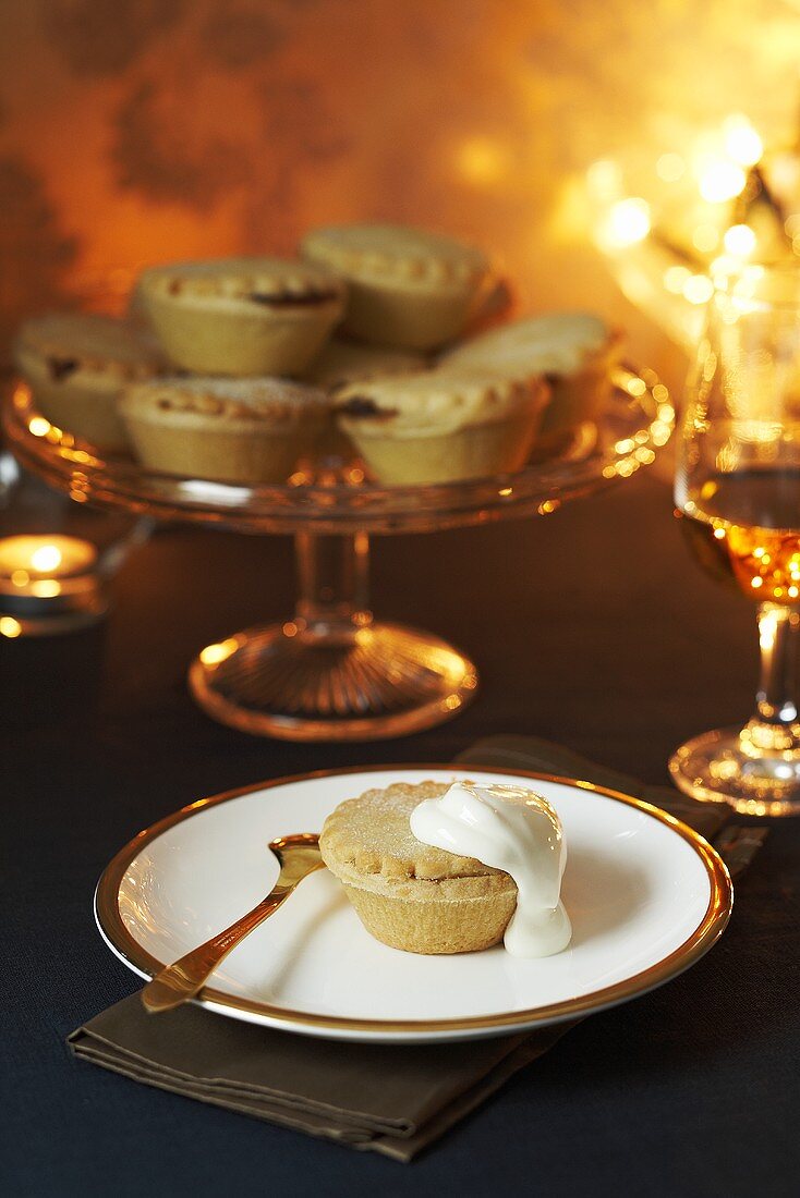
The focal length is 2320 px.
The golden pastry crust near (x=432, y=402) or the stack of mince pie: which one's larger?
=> The stack of mince pie wins.
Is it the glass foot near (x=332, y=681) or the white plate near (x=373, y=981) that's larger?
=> That would be the white plate.
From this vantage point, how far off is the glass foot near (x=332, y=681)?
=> About 96 centimetres from the camera.
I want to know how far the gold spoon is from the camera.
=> Roughly 67 centimetres from the viewpoint.
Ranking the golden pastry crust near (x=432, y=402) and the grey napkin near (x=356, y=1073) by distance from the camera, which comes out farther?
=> The golden pastry crust, by depth.
